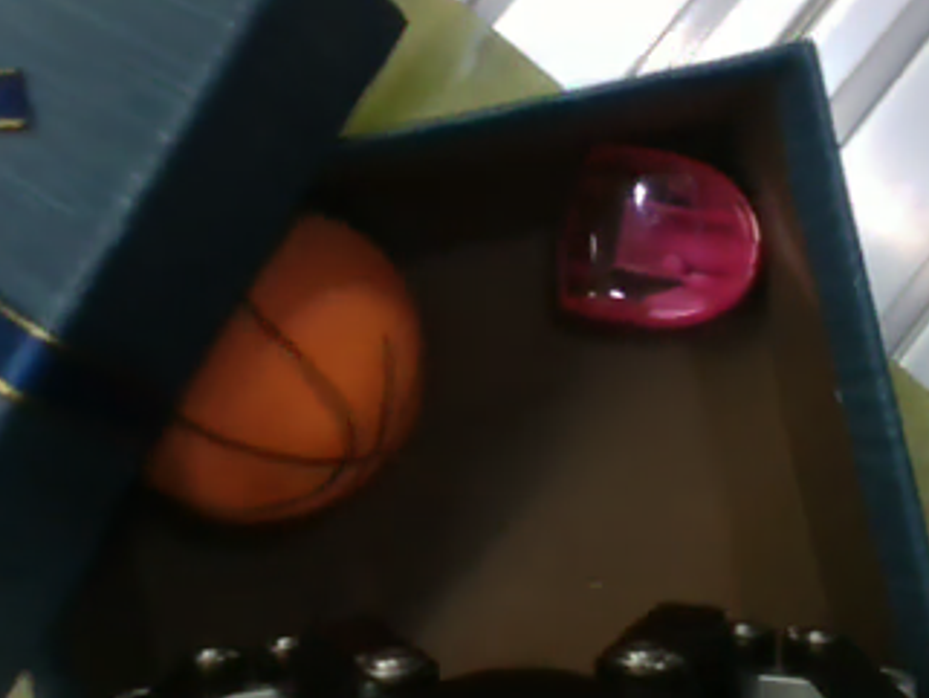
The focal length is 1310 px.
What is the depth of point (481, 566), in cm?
27.9
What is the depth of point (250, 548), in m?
0.267
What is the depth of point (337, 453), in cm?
23.0
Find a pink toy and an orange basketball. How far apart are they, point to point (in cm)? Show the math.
Pink toy: pixel (658, 244), depth ≈ 26.6 cm
Orange basketball: pixel (296, 415), depth ≈ 22.3 cm
Difference across the image ≈ 7.2 cm
Depth difference = 26.6 - 22.3 = 4.3 cm
Distance = √(difference across the image² + depth difference²) = √(7.2² + 4.3²) = 8.4 cm
